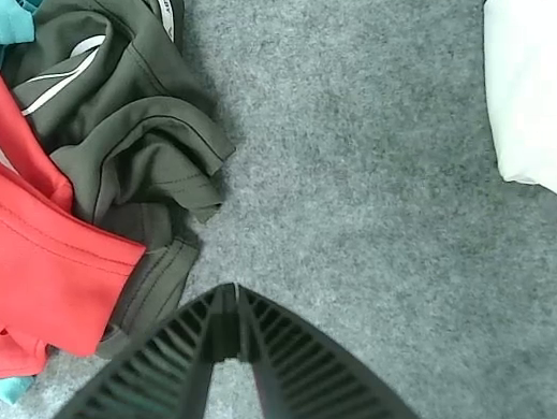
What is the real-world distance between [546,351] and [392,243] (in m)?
0.097

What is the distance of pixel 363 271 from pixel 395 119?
78 millimetres

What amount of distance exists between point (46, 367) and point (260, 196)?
14.7 cm

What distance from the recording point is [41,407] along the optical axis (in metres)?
0.258

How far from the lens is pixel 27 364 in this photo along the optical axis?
238 millimetres

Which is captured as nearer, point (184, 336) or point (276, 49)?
point (184, 336)

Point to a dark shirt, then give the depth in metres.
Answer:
(128,140), 0.212 metres

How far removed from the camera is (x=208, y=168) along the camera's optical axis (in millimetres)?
230

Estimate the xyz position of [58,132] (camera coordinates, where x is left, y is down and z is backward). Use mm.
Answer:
(96, -33, -209)

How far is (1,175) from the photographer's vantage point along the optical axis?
18.1cm

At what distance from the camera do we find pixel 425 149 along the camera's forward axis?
0.245 m

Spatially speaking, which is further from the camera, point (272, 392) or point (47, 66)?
point (47, 66)

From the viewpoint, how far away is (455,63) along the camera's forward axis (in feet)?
0.791

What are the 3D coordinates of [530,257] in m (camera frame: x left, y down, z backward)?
(-0.126, 0.024, -0.251)

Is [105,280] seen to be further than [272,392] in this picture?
Yes

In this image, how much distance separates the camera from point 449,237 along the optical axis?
25.0 centimetres

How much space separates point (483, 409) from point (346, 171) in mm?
143

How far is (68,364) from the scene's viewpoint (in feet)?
0.841
